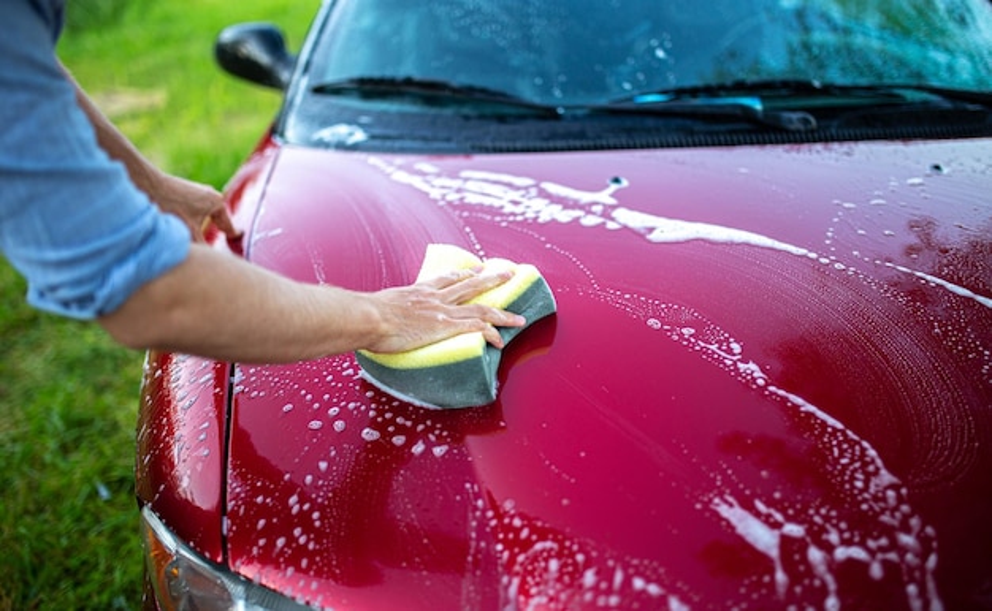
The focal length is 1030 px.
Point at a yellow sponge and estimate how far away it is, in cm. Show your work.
Pixel: (465, 352)
Edge pixels: (401, 398), (531, 266)
Apparent size = sqrt((531 - 401)^2 + (398 - 266)^2) = 185 px
True size: about 18.3 cm
Depth = focal length * true size / apparent size = 1030 * 18.3 / 185 = 101.9 cm
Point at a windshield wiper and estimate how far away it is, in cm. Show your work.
Pixel: (812, 95)
Edge pixels: (612, 102), (989, 95)
Apparent size = sqrt((989 - 612)^2 + (102 - 95)^2) = 377 px
True size: about 51.0 cm
Depth = focal length * true size / apparent size = 1030 * 51.0 / 377 = 139.3 cm
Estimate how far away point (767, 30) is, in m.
1.449
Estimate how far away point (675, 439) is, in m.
0.965
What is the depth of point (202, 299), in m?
0.877
